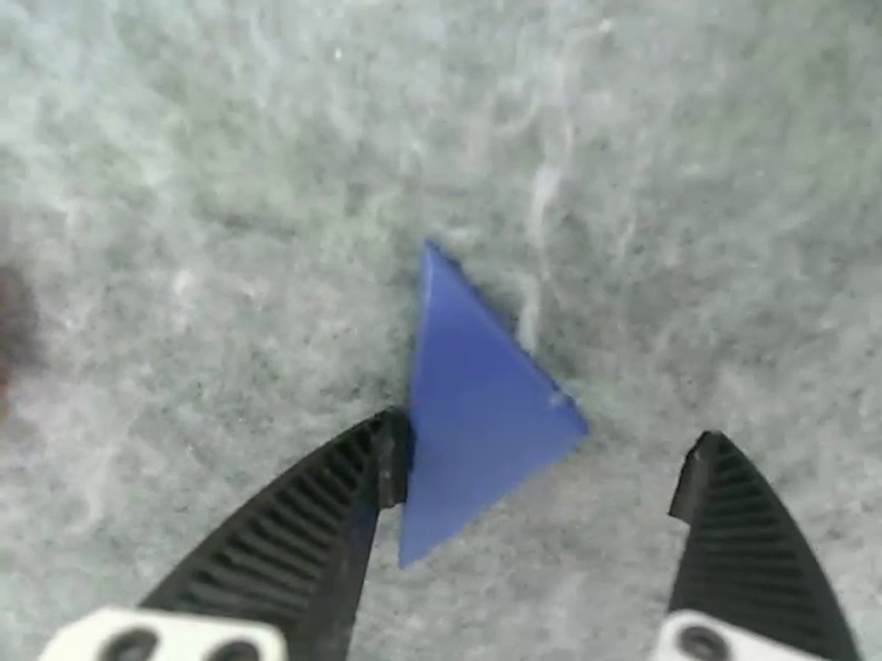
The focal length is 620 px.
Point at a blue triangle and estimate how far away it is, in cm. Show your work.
Location: (476, 401)
Edges: (408, 404), (582, 414)
Span in pixels = sqrt((582 - 408)^2 + (414 - 404)^2) = 174 px
Real span: about 3.3 cm
Distance from the camera = focal length * real span / span in pixels = 620 * 3.3 / 174 = 11.8 cm
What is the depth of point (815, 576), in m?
0.084
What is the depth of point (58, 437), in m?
0.122
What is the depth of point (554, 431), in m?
0.119
